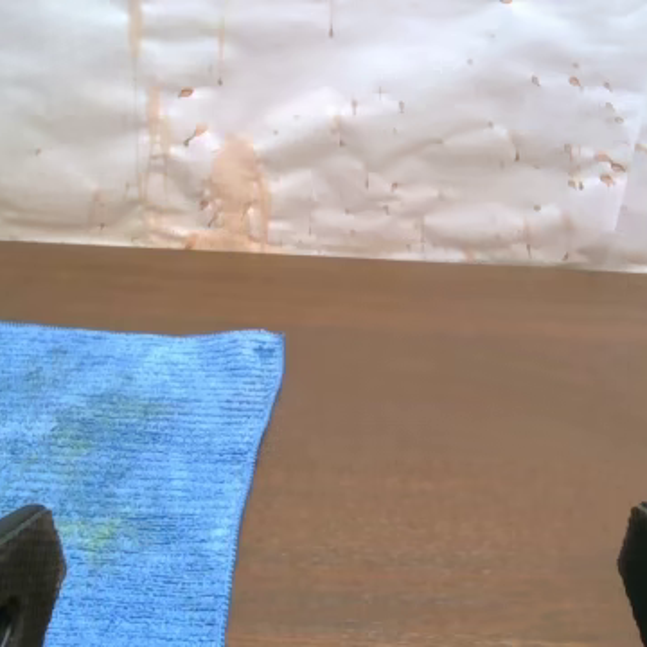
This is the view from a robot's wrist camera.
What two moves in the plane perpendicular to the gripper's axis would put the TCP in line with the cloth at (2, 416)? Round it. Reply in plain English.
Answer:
Move the gripper 0.22 m left and 0.14 m down.
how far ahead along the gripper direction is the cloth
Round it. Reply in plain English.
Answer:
That'd be 0.22 m.
